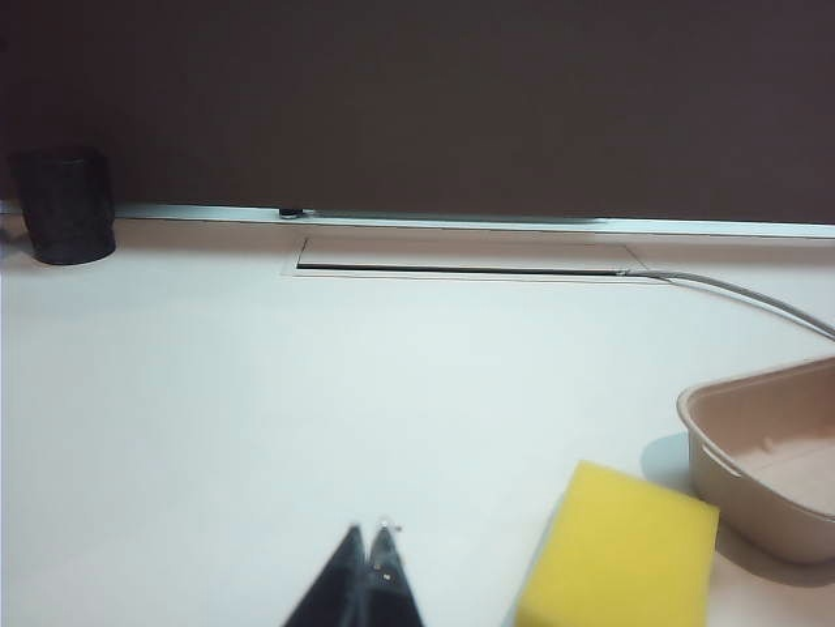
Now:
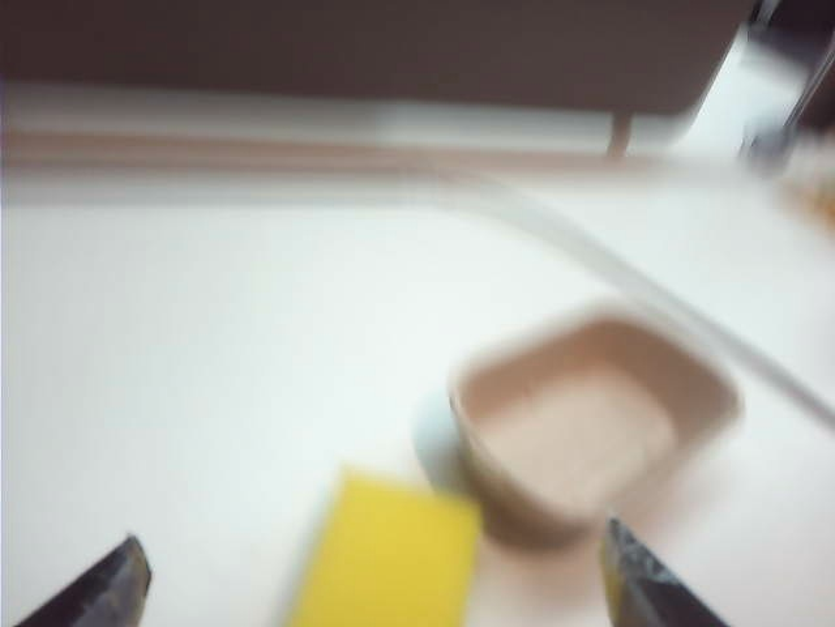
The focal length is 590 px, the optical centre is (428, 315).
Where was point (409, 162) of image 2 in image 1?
[621, 257]
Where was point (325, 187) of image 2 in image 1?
[545, 275]
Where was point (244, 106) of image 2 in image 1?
[477, 217]
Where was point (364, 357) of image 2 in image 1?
[587, 397]
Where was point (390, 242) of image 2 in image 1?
[607, 315]
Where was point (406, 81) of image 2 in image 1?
[618, 188]
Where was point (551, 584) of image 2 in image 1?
[804, 605]
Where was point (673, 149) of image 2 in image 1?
out of view
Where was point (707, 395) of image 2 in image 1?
out of view
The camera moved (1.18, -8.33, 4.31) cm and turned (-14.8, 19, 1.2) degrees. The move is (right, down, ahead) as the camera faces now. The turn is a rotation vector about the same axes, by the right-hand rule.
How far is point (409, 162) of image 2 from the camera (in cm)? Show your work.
Same point in image 1: (621, 257)
Lens distortion: small
With the camera's turn undone = (621, 257) rotated by (14.8, -19, -1.2) degrees = (420, 99)
Shift in y = 99 - 162 = -63 px
Pixels from centre = 99 - 315 = -216 px
Depth = (focal length · move down - pixels from centre · move ahead) / shift = (590 · (-8.33) - (-216) · 4.31) / (-63) = (-4914.7 - (-930.96)) / (-63) = -3983.74 / (-63) = 63.2 cm
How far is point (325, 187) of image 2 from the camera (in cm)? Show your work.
Same point in image 1: (545, 275)
Lens distortion: small
With the camera's turn undone = (545, 275) rotated by (14.8, -19, -1.2) degrees = (345, 115)
Shift in y = 115 - 187 = -72 px
Pixels from centre = 115 - 315 = -200 px
Depth = (focal length · move down - pixels from centre · move ahead) / shift = (590 · (-8.33) - (-200) · 4.31) / (-72) = (-4914.7 - (-862)) / (-72) = -4052.7 / (-72) = 56.3 cm
